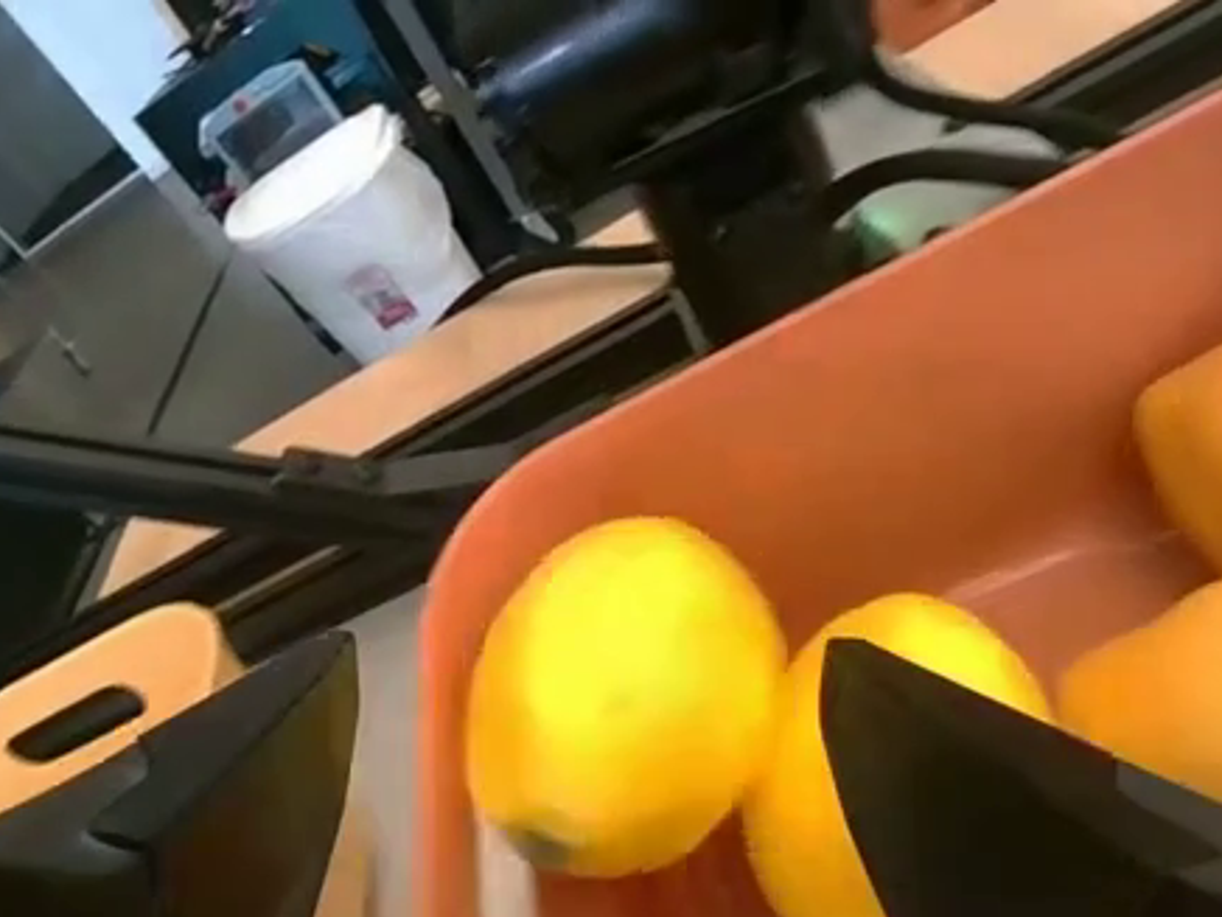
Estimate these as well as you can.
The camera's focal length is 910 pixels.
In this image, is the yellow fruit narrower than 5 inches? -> yes
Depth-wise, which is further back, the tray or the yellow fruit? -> the tray
